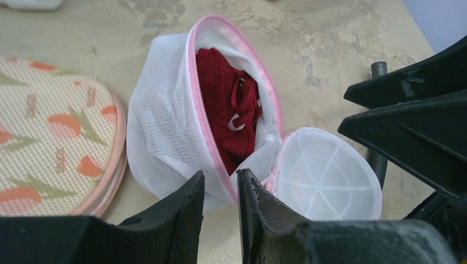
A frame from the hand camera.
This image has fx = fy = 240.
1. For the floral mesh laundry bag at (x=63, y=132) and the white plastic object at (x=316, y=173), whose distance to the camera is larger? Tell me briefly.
The white plastic object lies farther out.
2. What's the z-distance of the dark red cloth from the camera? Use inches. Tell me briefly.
The depth is 8.8 inches.
